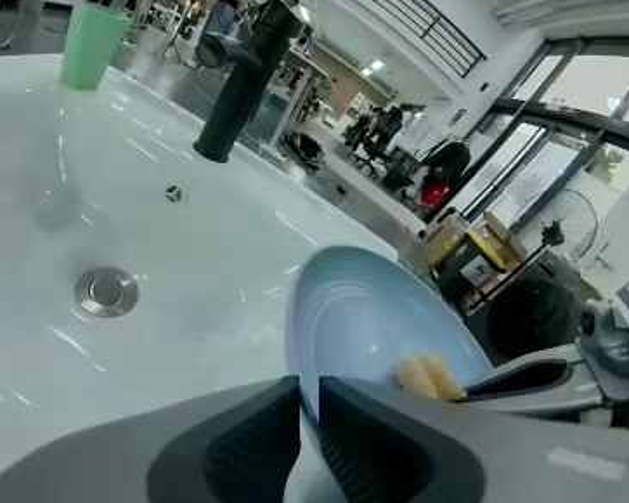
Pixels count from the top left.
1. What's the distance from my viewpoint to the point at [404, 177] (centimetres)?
368.9 centimetres
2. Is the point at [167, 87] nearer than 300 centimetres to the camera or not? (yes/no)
yes
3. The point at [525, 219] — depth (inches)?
98.8 inches
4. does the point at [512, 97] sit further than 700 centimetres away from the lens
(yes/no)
no
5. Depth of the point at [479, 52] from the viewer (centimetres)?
375.6 centimetres
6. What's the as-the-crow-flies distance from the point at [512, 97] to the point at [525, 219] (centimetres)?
244.5 centimetres
